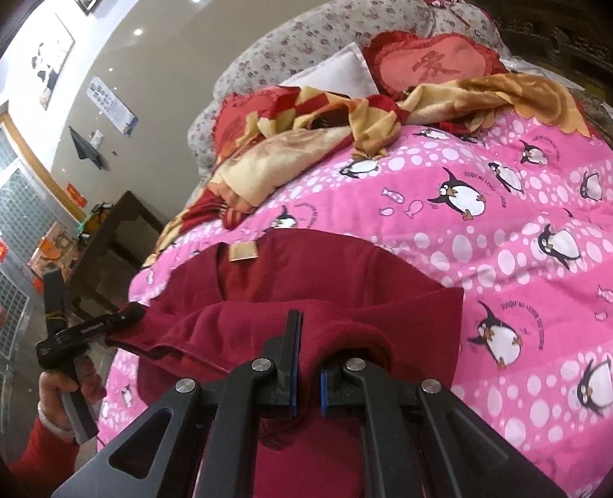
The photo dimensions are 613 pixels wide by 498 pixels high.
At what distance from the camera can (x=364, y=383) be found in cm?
6.8

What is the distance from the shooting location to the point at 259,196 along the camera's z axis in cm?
33.2

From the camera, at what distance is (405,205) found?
0.217 metres

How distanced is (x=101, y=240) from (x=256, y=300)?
1.692 metres

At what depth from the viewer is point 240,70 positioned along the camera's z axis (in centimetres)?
70.5

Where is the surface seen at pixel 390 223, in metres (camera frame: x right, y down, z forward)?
(0.078, -0.024, 0.218)

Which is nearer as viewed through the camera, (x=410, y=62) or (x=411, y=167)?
(x=411, y=167)

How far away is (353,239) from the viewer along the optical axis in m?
0.199

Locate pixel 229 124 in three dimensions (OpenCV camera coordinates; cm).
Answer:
(-25.4, -40.8, 70.1)

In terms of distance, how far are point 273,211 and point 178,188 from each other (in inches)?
58.59

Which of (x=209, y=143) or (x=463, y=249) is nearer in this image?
(x=463, y=249)

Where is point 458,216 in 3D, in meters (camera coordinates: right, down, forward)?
(0.133, -0.029, 0.184)

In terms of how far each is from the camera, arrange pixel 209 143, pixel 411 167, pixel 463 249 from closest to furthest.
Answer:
pixel 463 249
pixel 411 167
pixel 209 143

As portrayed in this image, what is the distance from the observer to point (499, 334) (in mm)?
141

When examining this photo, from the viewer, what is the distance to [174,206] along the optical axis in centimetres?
160.8

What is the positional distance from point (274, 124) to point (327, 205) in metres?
0.282

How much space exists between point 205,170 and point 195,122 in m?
0.227

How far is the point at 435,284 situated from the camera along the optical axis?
0.169m

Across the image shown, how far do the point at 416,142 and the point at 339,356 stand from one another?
272 mm

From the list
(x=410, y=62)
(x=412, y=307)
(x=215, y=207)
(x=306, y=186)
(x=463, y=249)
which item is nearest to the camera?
(x=412, y=307)

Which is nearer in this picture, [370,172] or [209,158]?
[370,172]

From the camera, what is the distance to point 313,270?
0.703 feet

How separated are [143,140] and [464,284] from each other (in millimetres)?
1727
